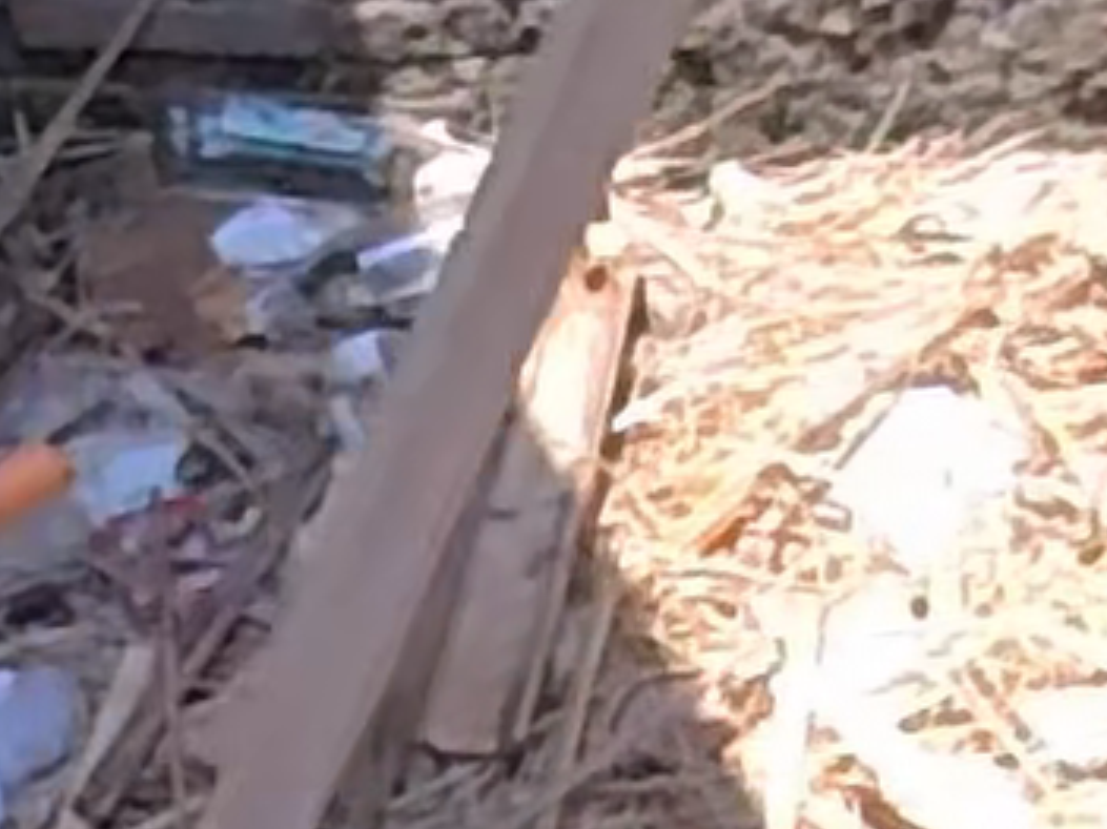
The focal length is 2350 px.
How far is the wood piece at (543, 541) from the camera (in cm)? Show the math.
Edge pixels: (613, 265), (455, 761)
Actual size ≈ 28.4 cm
Size in pixels = sqrt((613 - 455)^2 + (761 - 265)^2) = 521 px
Distance from the camera = focal length * actual size / size in pixels = 2350 * 28.4 / 521 = 128.1 cm
